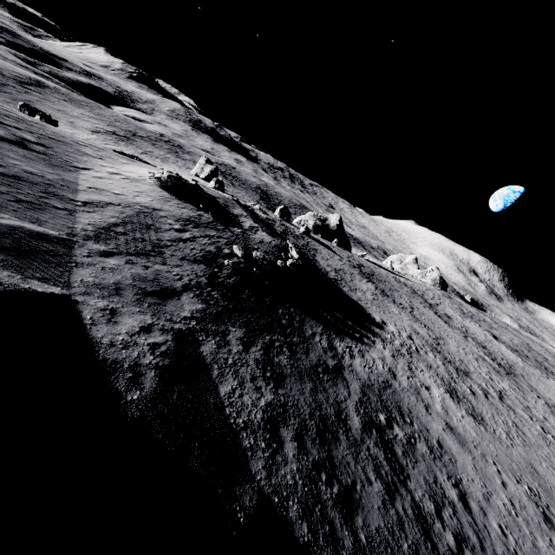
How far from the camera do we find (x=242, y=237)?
21.0m

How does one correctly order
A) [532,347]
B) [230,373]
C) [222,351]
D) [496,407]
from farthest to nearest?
[532,347]
[496,407]
[222,351]
[230,373]

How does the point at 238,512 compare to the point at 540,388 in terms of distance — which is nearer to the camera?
the point at 238,512

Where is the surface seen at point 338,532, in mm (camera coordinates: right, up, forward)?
(1466, -6105, 6656)

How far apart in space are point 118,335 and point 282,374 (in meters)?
6.23

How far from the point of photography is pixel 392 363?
19453 millimetres

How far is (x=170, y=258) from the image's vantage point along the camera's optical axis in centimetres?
1387

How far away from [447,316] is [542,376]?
15598 millimetres

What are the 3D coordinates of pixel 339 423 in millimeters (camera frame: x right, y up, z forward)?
(2404, -5665, 10758)

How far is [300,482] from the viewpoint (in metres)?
7.23

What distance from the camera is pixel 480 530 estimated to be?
10117 mm

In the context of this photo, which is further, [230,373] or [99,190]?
[99,190]

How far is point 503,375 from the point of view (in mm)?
32344

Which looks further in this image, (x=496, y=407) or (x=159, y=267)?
(x=496, y=407)

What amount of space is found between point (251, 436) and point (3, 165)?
48.2 ft

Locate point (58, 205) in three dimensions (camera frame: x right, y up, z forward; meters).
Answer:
(-9.38, 3.10, 11.88)

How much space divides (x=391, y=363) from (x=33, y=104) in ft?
217

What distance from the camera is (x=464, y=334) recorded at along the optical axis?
42062mm

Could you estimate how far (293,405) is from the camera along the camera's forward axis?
32.4 feet

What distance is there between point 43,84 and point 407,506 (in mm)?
89754

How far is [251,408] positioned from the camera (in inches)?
335

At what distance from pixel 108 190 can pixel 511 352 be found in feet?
208

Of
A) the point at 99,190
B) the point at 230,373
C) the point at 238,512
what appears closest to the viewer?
the point at 238,512
